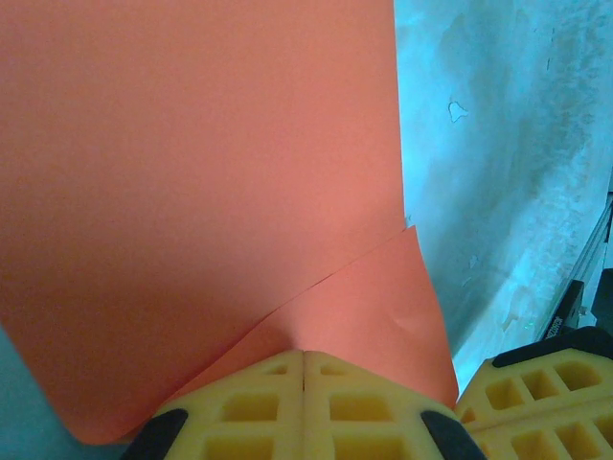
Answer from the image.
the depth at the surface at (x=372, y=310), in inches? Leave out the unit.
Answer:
4.4
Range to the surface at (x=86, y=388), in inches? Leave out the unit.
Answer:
2.4
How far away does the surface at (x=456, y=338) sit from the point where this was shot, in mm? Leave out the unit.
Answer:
176
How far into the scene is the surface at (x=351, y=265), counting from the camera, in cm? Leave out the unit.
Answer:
10.5
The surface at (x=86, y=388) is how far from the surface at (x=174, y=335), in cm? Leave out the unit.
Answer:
1.6
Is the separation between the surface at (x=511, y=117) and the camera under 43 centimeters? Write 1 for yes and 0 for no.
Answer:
1
